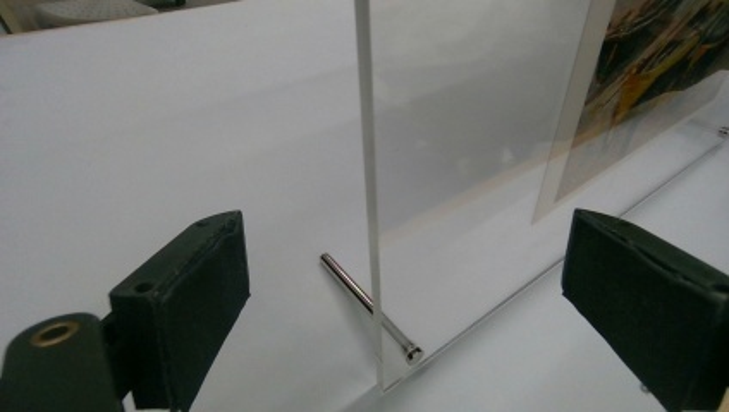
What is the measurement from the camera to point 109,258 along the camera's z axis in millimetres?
181

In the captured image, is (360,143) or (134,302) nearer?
(134,302)

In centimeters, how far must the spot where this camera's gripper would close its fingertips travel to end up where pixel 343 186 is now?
11.6

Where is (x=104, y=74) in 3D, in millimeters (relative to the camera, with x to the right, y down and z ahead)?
(-206, -104, 292)

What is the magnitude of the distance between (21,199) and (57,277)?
0.209ft

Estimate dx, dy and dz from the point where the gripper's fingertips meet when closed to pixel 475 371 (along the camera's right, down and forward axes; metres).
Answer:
(0.037, 0.062, 0.043)

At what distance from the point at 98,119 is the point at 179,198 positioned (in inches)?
4.12

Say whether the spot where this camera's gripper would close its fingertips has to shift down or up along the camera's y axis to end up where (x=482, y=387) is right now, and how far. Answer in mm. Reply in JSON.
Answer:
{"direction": "down", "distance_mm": 67}

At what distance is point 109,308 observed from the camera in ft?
0.540

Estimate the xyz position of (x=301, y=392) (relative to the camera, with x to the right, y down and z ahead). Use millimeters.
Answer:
(-25, 73, 146)

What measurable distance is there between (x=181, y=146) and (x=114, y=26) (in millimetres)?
208

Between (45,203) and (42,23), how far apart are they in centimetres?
177.9

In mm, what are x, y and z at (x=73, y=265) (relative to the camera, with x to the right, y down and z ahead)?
(-140, 28, 177)

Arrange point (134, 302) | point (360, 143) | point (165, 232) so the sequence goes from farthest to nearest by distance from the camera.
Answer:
point (360, 143)
point (165, 232)
point (134, 302)

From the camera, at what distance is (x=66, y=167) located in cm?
22.1

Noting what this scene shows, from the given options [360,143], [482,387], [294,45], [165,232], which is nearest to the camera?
[482,387]

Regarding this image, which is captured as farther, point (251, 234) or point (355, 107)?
point (355, 107)

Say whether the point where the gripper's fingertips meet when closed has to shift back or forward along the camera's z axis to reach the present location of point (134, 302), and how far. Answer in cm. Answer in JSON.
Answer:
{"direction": "back", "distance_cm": 5.3}

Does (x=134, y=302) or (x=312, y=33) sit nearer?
(x=134, y=302)

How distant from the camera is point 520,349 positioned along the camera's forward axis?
0.537 feet

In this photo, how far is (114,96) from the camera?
0.273 m

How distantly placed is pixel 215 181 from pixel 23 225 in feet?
0.315

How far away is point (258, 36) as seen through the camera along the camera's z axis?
35.4 centimetres

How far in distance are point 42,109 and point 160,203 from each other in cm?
13.9

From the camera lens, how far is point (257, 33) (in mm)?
359

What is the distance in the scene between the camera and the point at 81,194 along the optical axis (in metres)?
0.207

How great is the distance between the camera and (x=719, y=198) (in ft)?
0.796
